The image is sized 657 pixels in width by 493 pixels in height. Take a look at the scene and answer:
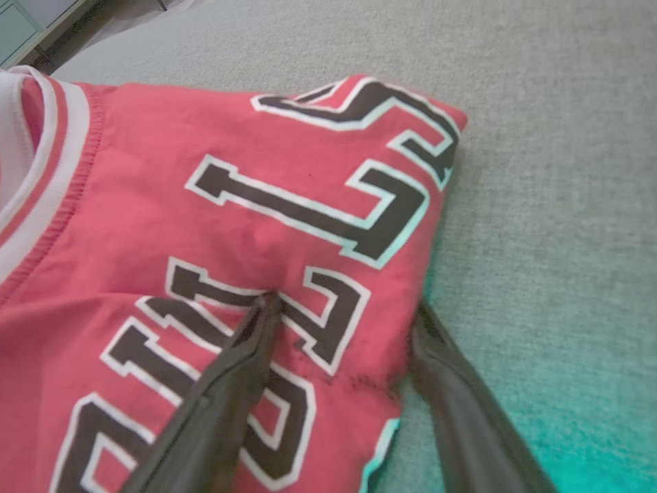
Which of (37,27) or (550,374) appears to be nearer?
(550,374)

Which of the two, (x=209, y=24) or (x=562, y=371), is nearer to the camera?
(x=562, y=371)

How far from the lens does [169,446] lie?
0.059 m

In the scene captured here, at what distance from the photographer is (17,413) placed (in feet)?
0.312

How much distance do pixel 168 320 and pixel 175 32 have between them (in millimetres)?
303

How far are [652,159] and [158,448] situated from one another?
0.461 ft

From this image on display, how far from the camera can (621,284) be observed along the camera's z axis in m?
0.079

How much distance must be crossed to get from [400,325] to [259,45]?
0.670 ft

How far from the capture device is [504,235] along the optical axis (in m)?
0.095

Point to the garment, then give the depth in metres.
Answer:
(171, 205), 0.103 metres

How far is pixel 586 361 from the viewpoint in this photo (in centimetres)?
7.4

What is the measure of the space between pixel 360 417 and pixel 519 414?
3.7 cm

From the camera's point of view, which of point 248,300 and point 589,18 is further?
point 589,18

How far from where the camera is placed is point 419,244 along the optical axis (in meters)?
0.087

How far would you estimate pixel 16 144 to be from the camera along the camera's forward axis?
14.0 cm

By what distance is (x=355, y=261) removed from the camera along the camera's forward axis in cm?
8.7

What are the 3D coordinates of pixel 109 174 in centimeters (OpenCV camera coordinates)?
(-7.5, -2.5, 11.8)

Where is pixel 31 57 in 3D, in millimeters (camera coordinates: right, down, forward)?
(-1569, -1003, 1805)
